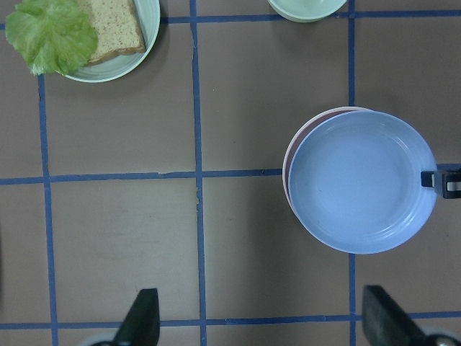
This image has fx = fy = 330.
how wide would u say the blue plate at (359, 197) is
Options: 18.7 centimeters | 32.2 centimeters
18.7 centimeters
